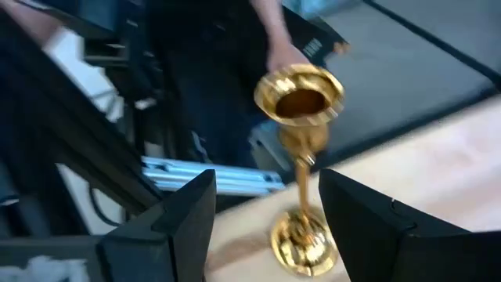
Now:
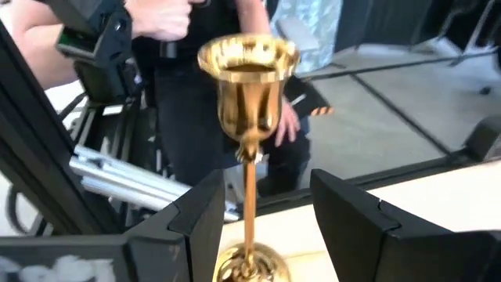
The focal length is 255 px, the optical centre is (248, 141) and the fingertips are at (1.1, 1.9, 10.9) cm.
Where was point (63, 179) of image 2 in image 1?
[143, 186]
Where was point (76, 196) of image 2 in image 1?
[156, 198]
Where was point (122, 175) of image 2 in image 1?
[185, 172]
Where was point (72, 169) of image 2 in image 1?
[148, 177]
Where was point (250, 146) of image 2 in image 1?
[304, 155]
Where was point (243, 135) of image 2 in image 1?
[297, 148]
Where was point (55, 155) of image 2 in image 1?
[132, 169]
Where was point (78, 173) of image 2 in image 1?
[152, 179]
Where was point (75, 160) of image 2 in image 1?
[147, 170]
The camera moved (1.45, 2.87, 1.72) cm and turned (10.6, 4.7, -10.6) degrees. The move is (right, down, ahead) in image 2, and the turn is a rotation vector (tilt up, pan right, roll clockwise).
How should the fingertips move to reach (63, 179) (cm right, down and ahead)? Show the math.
Match in image 1: (143, 186)
Lens distortion: small
Corrected for the turn = (143, 186) rotated by (-10.6, -4.7, 10.6) degrees = (100, 215)
Disparity in x = 100 − 63 = 37 px
Pixels from centre = 100 − 248 = -148 px
Depth = (focal length × move right − pixels from centre × move ahead) ÷ disparity = (255 × 1.45 − (-148) × 1.72) ÷ 37 = (369.75 − (-254.56)) ÷ 37 = 624.31 ÷ 37 = 16.9 cm
Right of the camera ≈ -12.4 cm
Down from the camera ≈ 2.6 cm
From the fingertips = (right, down, depth) − fingertips = (-12.4, 2.6, 16.9) − (1.1, 1.9, 10.9) = (-13.5, 0.7, 6.0) cm
Between the fingers? no
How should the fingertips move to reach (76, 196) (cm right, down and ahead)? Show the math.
Match in image 1: (156, 198)
Lens distortion: small
Corrected for the turn = (156, 198) rotated by (-10.6, -4.7, 10.6) degrees = (111, 231)
Disparity in x = 111 − 76 = 35 px
Pixels from centre = 111 − 248 = -137 px
Depth = (focal length × move right − pixels from centre × move ahead) ÷ disparity = (255 × 1.45 − (-137) × 1.72) ÷ 35 = (369.75 − (-235.64)) ÷ 35 = 605.39 ÷ 35 = 17.3 cm
Right of the camera = (x − centre x) × depth ÷ focal length = (76 − 248) × 17.3 ÷ 255 = -11.7 cm
Down from the camera = (y − centre y) × depth ÷ focal length = (196 − 141) × 17.3 ÷ 255 = 3.7 cm
From the fingertips = (right, down, depth) − fingertips = (-11.7, 3.7, 17.3) − (1.1, 1.9, 10.9) = (-12.8, 1.8, 6.4) cm
Between the fingers? no
